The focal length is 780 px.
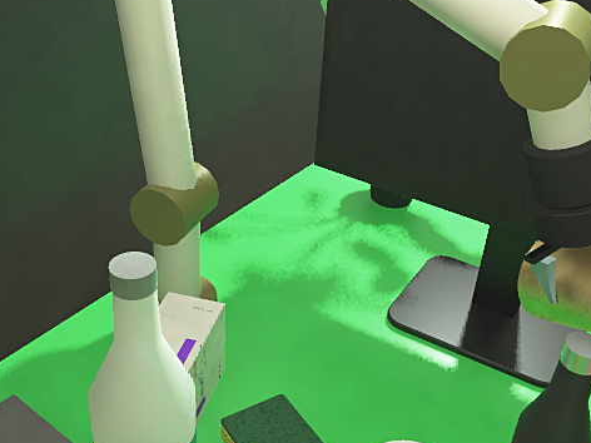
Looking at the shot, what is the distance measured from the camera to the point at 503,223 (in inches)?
34.52

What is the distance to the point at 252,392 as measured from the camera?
2.714ft

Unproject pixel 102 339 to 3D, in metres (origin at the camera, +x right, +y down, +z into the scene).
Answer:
(-0.218, 0.134, 0.884)

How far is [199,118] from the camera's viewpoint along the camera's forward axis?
3.944ft

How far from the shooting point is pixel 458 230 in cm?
111.7

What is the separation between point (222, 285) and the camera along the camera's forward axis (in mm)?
978

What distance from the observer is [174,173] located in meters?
0.798

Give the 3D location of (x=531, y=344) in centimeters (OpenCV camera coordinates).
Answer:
(27.7, 14.5, 90.0)

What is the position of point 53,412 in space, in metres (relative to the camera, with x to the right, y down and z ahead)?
(-0.244, 0.193, 0.790)

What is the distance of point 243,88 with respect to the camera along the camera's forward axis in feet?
4.157

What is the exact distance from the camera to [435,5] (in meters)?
0.600

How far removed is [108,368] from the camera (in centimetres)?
53.7
